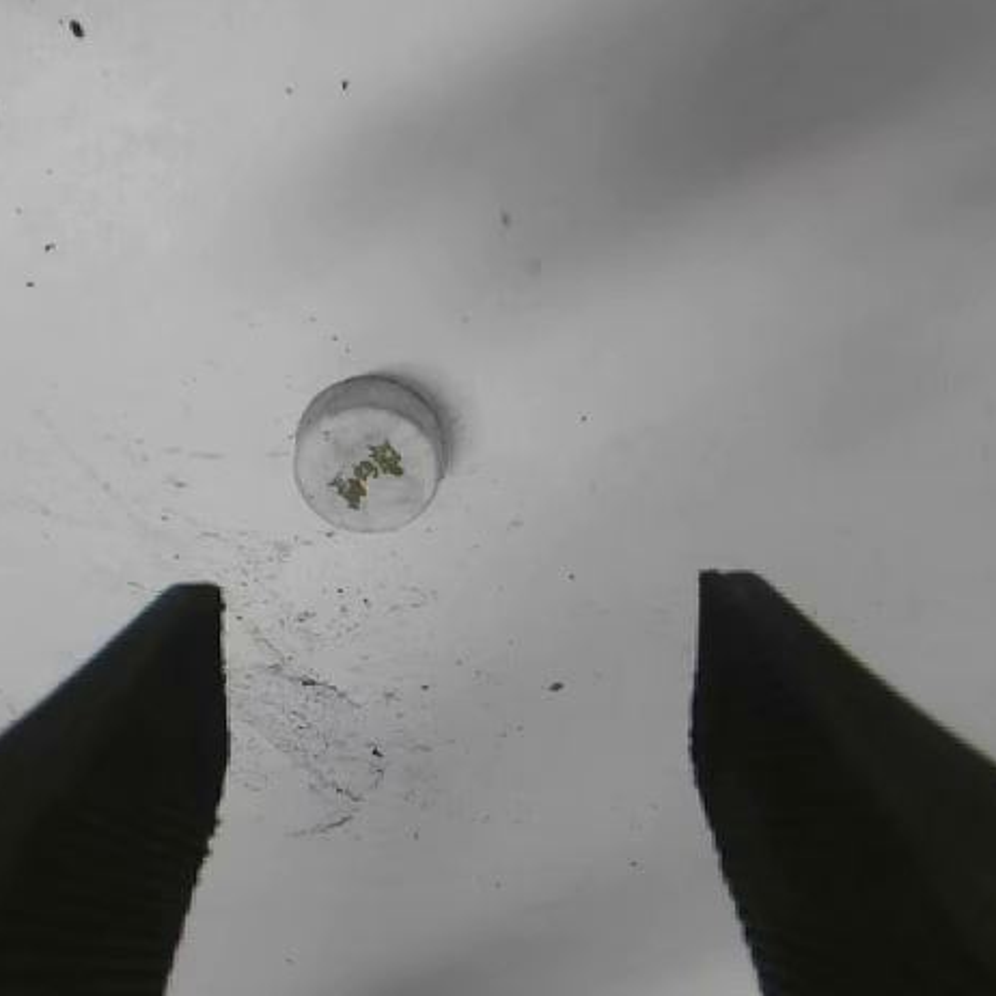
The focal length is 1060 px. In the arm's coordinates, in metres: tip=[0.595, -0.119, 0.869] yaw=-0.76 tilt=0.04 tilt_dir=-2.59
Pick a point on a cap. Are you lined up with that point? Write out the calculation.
Cap: pixel (371, 449)
Spot straight below the gripper: (463, 353)
Offset right in the image ≈ -0.017 m
Offset up in the image ≈ -0.015 m
Image right, in the arm's axes = (cos(yaw), sin(yaw)) = (cos(-0.76), sin(-0.76)) = (0.725, -0.689)
Image up, in the arm's axes = (-sin(yaw), cos(yaw)) = (0.689, 0.725)
Move = offset right * image right + offset up * image up = -0.017 * (0.725, -0.689) + (-0.015) * (0.689, 0.725) = (-0.023, 0.001) m
Target = tip + move = (0.595, -0.119) + (-0.023, 0.001) = (0.572, -0.118) m
Length of the move = sqrt((-0.023)^2 + 0.001^2) = 0.023 m
Lined up (within 0.02 m)? 0.023 >= 0.02, so no
